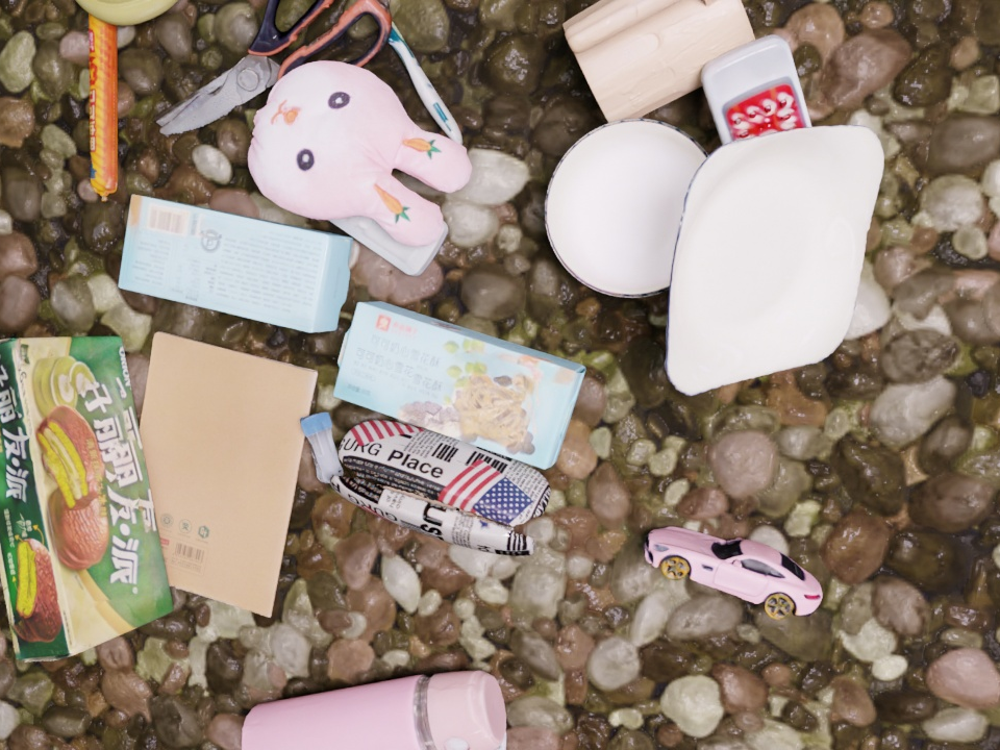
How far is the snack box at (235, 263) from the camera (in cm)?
73.9
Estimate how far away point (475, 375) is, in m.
0.676
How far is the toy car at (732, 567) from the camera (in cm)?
66.2
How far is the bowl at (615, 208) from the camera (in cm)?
65.3
